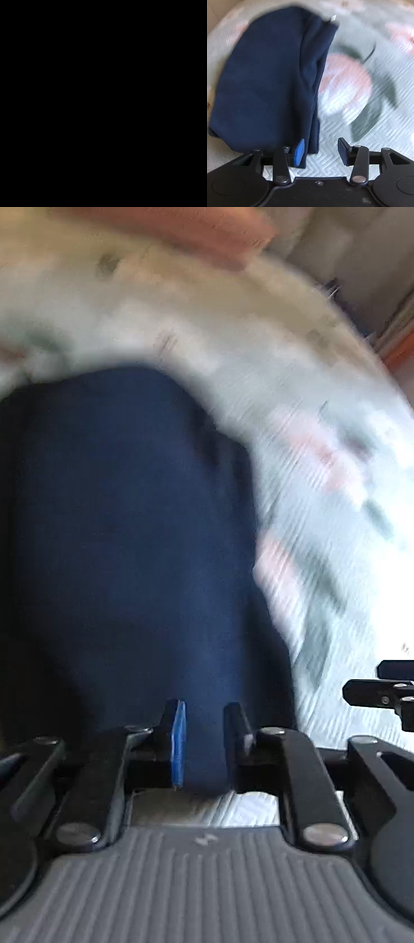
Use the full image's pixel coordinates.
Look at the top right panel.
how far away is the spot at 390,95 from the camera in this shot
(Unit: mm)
Roughly 283 mm
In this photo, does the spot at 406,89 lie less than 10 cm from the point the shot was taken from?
No
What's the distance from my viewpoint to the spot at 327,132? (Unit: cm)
Roughly 26.6 cm
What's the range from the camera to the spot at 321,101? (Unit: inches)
Roughly 11.5 in
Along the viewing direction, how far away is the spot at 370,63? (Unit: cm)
Roughly 32.4 cm
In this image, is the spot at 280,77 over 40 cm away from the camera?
No
